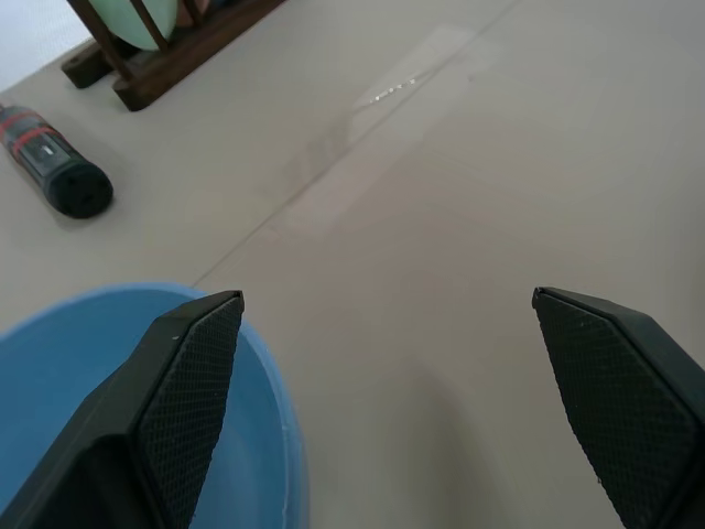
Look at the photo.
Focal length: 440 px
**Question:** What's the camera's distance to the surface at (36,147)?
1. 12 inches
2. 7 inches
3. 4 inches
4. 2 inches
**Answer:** 1.

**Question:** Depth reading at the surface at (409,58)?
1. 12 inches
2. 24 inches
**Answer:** 1.

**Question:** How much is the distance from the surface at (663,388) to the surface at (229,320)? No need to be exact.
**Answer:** 3 inches

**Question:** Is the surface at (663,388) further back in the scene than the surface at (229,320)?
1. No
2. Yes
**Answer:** 1.

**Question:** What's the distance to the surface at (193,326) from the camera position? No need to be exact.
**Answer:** 3 inches

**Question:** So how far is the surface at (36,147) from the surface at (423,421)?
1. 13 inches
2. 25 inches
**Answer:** 1.

